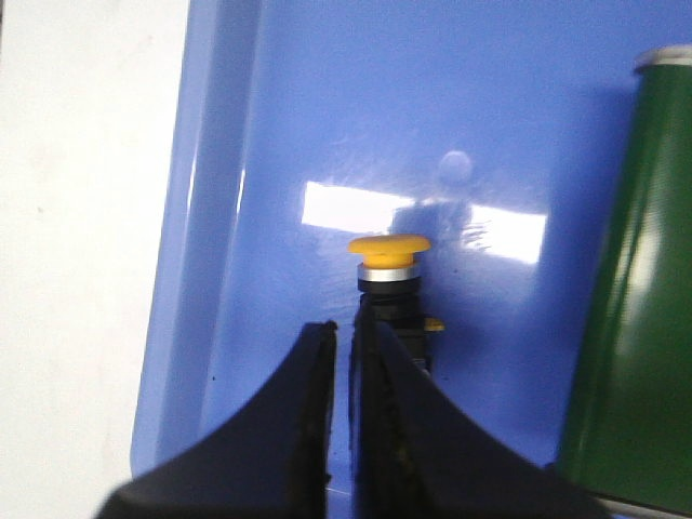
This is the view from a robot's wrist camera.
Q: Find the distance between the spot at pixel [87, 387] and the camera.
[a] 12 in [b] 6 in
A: a
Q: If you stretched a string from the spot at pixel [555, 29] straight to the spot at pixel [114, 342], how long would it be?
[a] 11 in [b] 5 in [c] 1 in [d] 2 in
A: a
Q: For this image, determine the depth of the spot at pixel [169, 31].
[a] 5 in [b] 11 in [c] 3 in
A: b
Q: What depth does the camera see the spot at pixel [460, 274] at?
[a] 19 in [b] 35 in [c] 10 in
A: c
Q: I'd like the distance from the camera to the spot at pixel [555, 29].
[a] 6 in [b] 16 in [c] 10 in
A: c
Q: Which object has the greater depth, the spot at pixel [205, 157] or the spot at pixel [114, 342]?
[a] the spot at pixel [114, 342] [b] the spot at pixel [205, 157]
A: a
